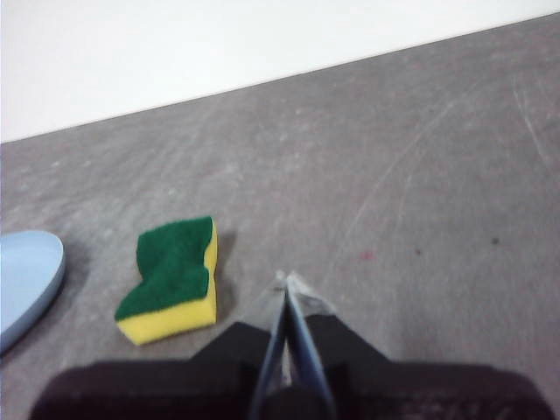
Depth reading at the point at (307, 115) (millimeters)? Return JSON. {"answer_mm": 565}
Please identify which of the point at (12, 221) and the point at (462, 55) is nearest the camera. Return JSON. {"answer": "point at (12, 221)"}
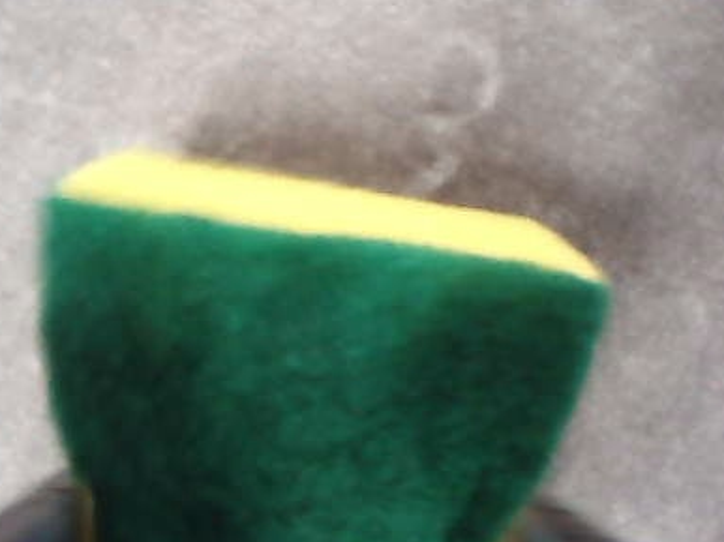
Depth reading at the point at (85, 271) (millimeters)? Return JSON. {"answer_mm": 105}
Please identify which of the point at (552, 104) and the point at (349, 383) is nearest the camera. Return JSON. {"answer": "point at (349, 383)"}
